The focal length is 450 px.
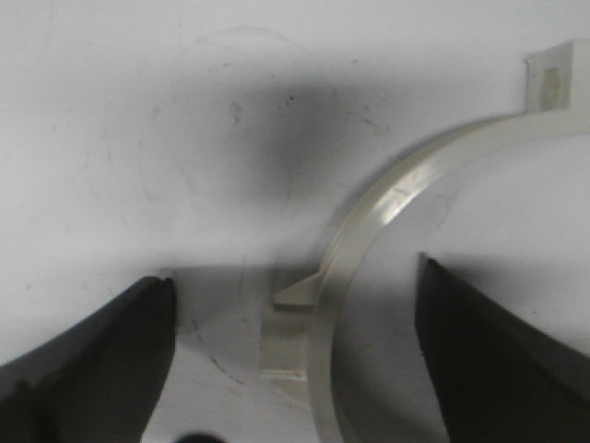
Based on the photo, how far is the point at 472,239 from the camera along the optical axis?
123mm

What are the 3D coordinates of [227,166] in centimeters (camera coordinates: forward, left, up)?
(12.2, 1.9, 0.9)

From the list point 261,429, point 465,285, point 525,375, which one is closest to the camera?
point 525,375

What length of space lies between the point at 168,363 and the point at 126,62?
79mm

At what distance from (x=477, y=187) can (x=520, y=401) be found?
0.059 m

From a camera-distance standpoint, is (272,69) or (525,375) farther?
(272,69)

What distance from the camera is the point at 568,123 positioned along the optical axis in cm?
10.8

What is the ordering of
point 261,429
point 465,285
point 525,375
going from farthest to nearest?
point 261,429
point 465,285
point 525,375

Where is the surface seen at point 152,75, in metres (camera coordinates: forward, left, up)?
(0.121, 0.038, 0.033)

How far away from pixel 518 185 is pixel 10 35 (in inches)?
5.54

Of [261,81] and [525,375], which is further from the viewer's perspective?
[261,81]

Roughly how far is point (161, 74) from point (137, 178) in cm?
2.9

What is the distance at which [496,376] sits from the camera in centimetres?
8.5

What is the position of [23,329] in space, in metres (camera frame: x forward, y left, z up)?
(0.127, 0.076, -0.036)

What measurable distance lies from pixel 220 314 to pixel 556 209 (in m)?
0.095

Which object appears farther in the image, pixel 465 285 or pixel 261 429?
pixel 261 429

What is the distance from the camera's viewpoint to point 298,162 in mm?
122

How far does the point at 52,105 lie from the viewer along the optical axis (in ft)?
0.400

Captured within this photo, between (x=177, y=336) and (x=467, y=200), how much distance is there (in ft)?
0.288

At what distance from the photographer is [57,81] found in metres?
0.121

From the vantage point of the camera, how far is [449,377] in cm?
10.3

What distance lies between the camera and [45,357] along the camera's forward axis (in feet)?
0.252

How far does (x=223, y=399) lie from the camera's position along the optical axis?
0.421ft
